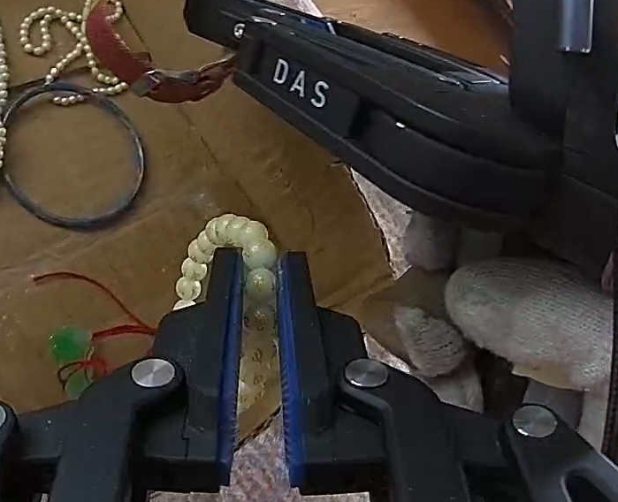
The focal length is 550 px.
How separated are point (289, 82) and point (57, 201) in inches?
5.70

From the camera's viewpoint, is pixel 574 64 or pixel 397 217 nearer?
pixel 574 64

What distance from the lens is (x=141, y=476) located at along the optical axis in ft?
0.228

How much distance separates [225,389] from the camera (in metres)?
0.083

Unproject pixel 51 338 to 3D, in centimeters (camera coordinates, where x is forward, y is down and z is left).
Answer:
(19.0, 3.7, 9.6)

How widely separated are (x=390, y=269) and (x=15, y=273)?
15.3 centimetres

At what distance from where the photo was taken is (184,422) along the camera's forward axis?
7.8 cm

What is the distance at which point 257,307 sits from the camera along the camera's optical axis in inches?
5.58

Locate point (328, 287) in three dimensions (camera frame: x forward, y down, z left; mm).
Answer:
(261, 18, -9)

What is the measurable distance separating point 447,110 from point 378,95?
0.047ft

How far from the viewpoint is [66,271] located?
205 millimetres

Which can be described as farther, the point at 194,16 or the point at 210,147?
the point at 210,147

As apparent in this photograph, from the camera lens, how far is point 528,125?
102 mm

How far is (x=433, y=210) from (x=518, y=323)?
1.46 inches

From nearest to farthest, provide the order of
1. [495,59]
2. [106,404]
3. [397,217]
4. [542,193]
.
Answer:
[106,404] < [542,193] < [397,217] < [495,59]

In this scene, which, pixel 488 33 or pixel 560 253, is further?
pixel 488 33

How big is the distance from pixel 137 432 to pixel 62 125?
19.7 cm

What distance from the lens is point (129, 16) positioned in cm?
26.7

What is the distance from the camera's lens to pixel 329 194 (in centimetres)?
24.6

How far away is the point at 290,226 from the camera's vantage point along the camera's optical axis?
0.868 ft

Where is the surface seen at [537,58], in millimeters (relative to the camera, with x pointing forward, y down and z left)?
(98, -36, -47)

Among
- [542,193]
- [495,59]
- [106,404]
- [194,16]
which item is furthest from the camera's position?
[495,59]

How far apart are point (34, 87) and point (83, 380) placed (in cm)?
13.4
